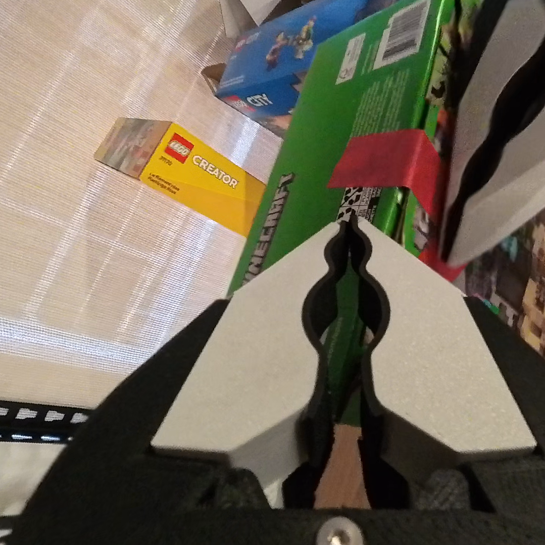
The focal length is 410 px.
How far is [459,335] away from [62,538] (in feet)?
0.236

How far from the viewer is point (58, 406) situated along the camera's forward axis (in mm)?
598

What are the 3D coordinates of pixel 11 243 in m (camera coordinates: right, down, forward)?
(-0.290, -0.035, 0.541)

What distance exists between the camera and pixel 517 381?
2.69 inches

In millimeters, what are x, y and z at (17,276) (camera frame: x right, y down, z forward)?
(-288, 3, 549)

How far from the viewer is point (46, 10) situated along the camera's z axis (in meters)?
0.524

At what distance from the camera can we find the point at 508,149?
0.410 feet

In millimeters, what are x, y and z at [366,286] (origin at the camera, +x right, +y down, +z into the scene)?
(25, 3, 100)

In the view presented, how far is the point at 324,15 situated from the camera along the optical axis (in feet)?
1.074

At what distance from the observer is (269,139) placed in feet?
2.359

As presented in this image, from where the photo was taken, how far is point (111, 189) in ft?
1.928

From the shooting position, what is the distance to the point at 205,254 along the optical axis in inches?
26.48

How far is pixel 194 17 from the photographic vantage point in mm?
617
